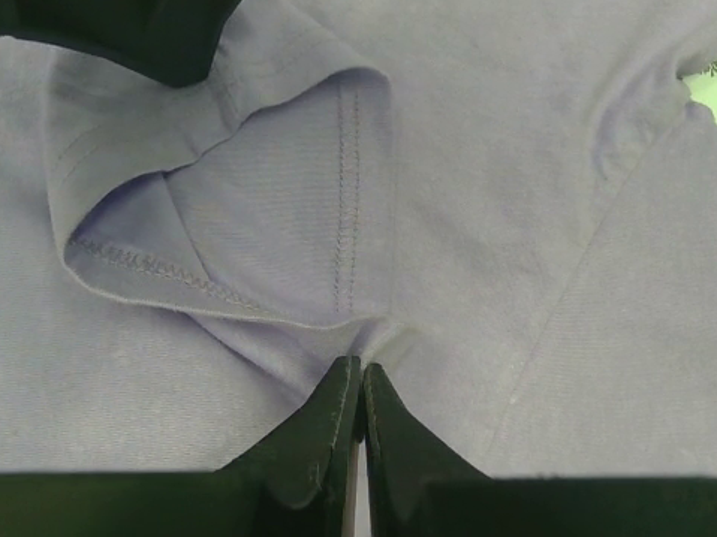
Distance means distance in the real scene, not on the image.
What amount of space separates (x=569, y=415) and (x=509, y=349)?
0.032m

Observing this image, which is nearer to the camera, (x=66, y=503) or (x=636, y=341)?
(x=66, y=503)

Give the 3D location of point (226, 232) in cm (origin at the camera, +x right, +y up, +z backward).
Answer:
(-4.3, 1.2, -19.2)

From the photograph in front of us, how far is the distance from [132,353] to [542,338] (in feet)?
0.442

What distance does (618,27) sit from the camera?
21.2 cm

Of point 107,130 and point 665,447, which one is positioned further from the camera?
point 665,447

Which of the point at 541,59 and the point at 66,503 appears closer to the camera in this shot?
the point at 66,503

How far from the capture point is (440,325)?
0.199 meters

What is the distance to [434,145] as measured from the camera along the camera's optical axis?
0.662ft

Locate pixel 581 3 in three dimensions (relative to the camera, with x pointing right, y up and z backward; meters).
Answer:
(0.079, 0.094, -0.211)

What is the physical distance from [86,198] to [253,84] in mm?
65

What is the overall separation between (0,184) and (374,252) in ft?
0.393

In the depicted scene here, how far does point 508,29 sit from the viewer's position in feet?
0.680

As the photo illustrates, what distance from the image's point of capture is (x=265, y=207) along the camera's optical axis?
19.4cm

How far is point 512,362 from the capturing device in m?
0.201

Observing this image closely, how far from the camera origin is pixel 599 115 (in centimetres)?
20.9

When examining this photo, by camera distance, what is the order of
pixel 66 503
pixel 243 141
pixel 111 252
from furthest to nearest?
pixel 243 141
pixel 111 252
pixel 66 503

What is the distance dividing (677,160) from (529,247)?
0.065m

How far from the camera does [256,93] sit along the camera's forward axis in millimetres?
193

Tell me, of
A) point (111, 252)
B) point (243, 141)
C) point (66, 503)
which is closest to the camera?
point (66, 503)

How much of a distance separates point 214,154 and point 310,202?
35 millimetres

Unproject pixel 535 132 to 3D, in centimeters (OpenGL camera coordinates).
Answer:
(6.1, 4.7, -20.6)

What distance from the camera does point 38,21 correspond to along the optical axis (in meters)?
0.121
